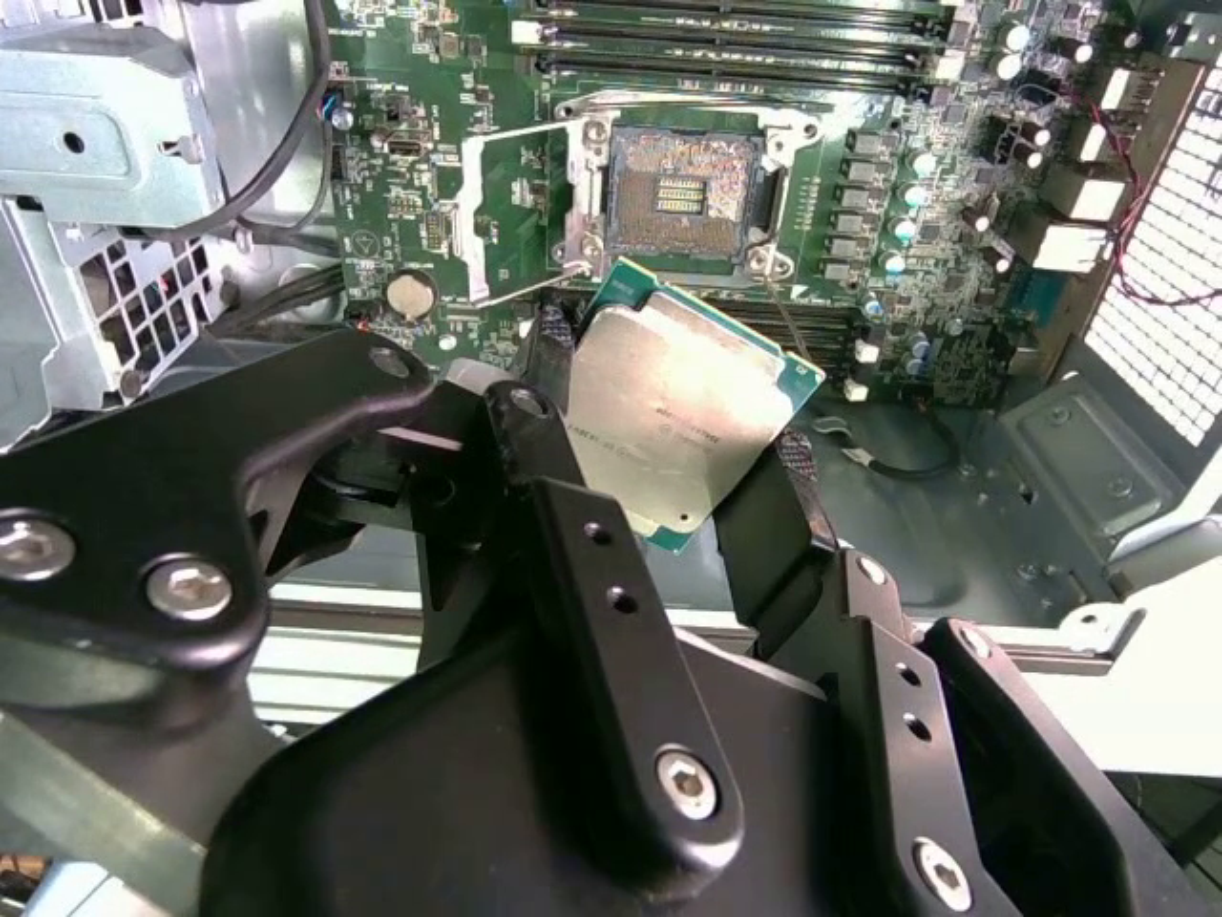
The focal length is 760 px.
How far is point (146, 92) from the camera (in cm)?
21.3
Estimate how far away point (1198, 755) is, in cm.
27.2
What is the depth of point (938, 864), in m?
0.069
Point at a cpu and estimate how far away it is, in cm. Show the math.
Location: (688, 392)
Opposite edges: (572, 362), (751, 464)
Size in the image = √((751 − 572)² + (464 − 362)²) = 206 px
Actual size ≈ 4.1 cm
Depth = focal length × actual size ÷ size in the image = 760 × 4.1 ÷ 206 = 15.1 cm
